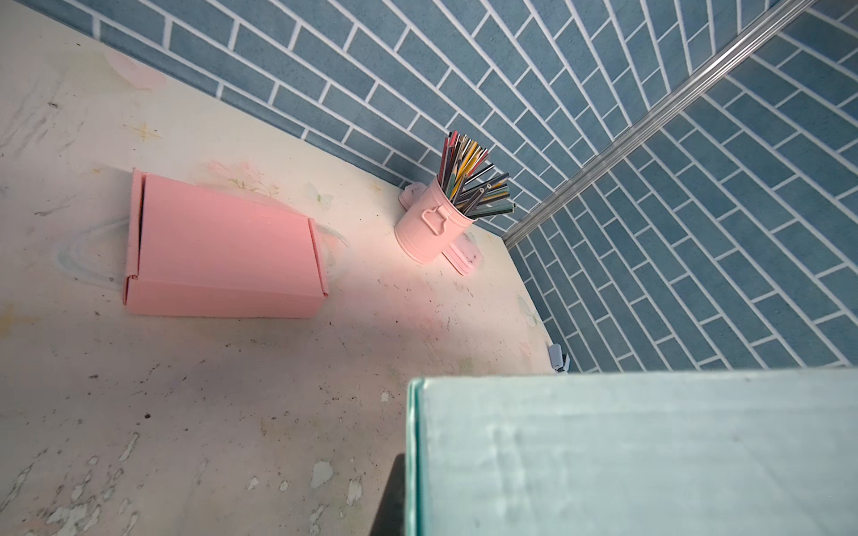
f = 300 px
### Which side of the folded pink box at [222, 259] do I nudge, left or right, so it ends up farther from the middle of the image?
Right

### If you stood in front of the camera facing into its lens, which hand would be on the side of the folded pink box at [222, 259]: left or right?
Right

